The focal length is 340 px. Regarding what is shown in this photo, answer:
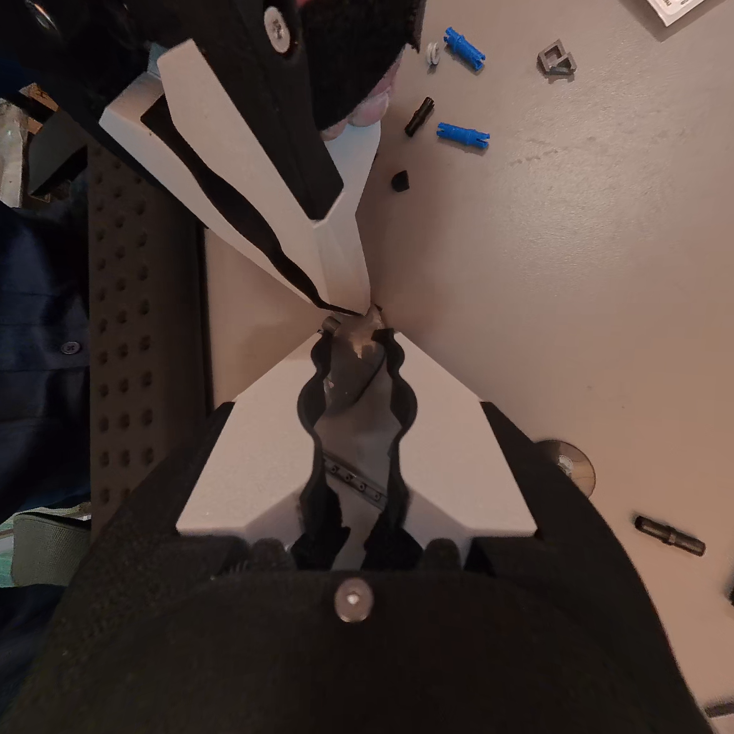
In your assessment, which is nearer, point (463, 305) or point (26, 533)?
point (463, 305)

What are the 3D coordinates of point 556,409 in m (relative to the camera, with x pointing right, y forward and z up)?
(0.071, 0.128, -0.016)

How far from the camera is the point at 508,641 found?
0.151 ft

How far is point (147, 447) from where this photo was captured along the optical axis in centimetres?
18.7

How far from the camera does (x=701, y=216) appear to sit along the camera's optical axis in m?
0.115

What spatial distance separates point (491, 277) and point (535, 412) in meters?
0.057

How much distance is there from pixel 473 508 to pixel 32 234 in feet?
1.334

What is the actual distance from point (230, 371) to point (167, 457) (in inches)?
4.97

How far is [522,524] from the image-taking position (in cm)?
6.4

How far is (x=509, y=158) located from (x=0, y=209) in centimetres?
39.2

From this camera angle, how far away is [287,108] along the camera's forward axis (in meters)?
0.064

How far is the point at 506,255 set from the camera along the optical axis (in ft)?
0.458

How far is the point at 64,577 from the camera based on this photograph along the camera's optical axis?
0.376 metres

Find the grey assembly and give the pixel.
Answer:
[347, 383]

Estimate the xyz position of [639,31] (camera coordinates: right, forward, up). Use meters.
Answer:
(0.100, 0.127, 0.124)

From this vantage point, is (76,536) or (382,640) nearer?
(382,640)

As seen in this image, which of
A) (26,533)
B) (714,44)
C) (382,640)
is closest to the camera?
(382,640)

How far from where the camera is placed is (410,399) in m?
0.099
